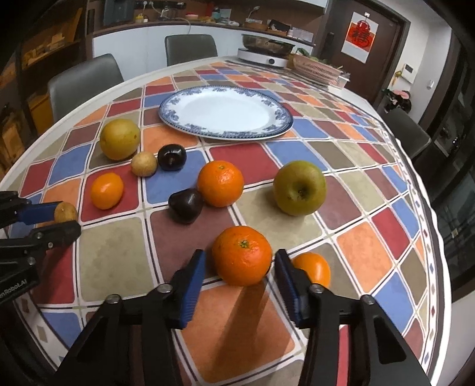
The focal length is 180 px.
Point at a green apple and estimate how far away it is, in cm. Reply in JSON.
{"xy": [299, 184], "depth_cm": 14.2}
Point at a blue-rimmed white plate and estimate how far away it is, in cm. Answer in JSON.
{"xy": [230, 113], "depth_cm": 27.1}
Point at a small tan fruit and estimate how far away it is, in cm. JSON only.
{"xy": [144, 162], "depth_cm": 15.4}
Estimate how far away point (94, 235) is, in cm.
12.2
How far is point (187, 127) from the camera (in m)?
0.212
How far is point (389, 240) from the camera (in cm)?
17.2
